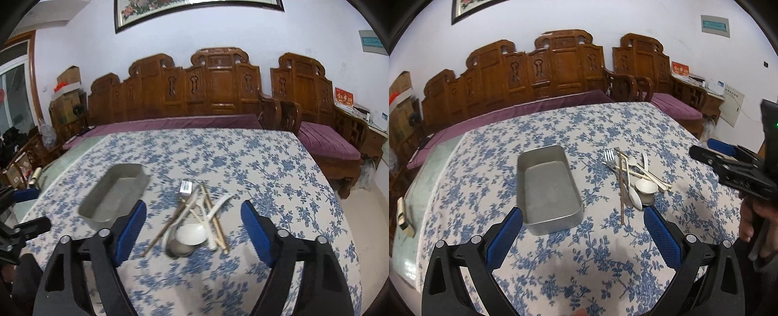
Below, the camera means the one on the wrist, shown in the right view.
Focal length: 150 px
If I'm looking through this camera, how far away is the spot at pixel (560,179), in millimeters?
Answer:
369mm
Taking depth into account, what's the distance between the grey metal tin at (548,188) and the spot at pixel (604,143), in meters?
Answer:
0.232m
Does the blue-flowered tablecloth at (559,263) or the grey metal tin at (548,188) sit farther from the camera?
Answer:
the grey metal tin
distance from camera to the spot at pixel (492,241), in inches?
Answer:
2.6in
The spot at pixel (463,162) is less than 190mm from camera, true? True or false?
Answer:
false
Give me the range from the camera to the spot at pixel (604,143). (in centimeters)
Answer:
47.3cm
